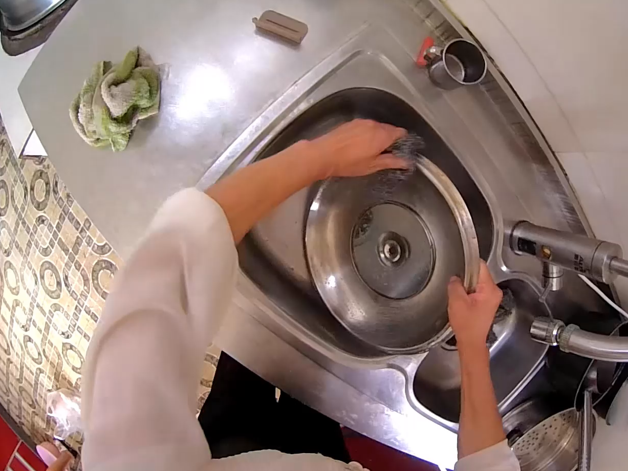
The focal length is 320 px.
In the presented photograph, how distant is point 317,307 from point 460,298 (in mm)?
306

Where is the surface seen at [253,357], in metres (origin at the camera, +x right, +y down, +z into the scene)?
(-0.103, 0.187, 0.463)

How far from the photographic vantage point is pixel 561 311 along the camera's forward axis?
498 millimetres

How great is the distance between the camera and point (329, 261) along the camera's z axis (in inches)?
21.67

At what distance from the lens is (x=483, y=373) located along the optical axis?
0.328 metres

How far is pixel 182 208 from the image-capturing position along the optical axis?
229 millimetres

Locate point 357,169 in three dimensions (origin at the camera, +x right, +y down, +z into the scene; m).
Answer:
(0.049, -0.076, 0.360)

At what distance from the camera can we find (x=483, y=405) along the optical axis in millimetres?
310

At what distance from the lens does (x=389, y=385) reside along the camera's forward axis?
1.618ft

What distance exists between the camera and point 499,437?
0.295 meters

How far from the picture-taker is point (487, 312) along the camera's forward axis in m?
0.332

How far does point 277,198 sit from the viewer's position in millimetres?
303

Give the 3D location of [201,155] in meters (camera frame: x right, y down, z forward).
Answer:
(-0.160, -0.106, 0.405)
